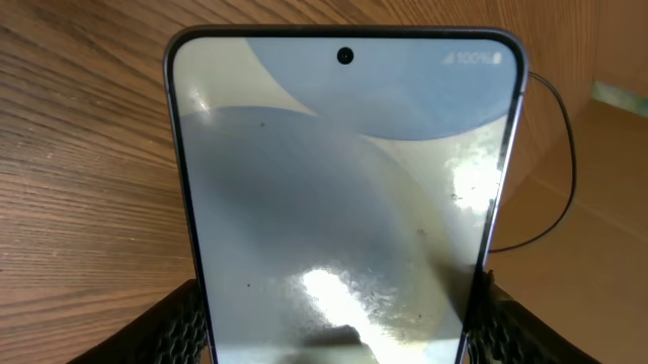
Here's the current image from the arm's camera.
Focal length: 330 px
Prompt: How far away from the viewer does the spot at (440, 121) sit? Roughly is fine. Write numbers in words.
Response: three inches

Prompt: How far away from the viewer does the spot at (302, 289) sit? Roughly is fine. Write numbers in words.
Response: three inches

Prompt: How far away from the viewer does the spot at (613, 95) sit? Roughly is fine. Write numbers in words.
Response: twenty-seven inches

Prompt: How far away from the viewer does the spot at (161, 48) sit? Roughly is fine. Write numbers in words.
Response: seven inches

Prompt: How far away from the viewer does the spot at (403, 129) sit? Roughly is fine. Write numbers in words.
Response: three inches

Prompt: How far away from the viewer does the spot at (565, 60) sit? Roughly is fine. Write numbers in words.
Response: twenty-one inches

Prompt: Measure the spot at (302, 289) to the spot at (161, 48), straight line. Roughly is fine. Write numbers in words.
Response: six inches

